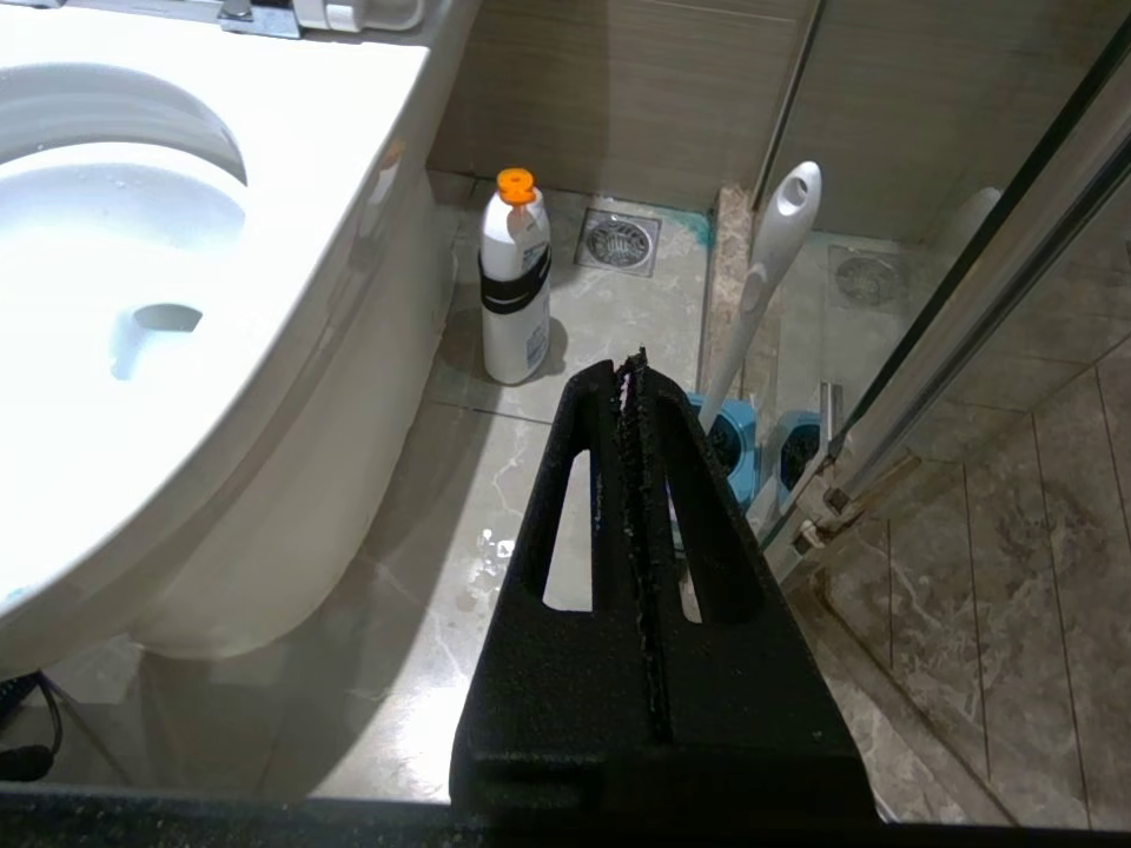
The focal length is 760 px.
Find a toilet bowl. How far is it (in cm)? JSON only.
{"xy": [22, 352], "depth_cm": 56.3}
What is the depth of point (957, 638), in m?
0.699
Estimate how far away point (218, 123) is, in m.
0.490
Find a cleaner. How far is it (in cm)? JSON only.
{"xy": [513, 284], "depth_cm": 70.9}
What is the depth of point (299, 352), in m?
0.431
